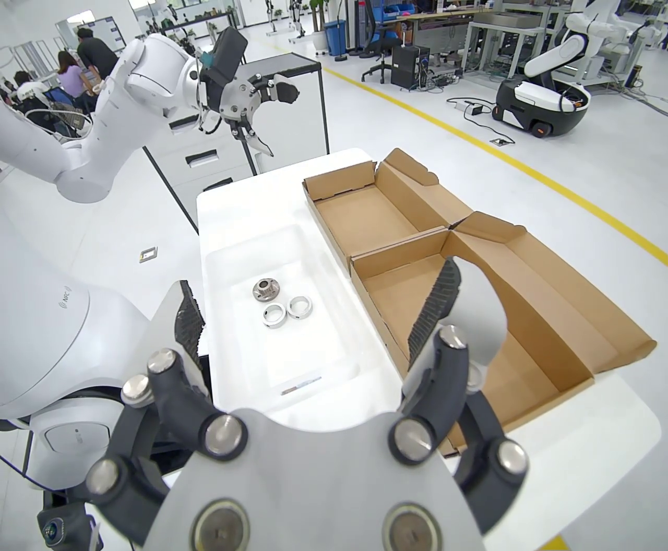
width check, the shallow white plastic tray vs 0.4 m: is it wider Answer: No
Find the depth of the shallow white plastic tray. A rough figure will do. Answer: 0.42 m
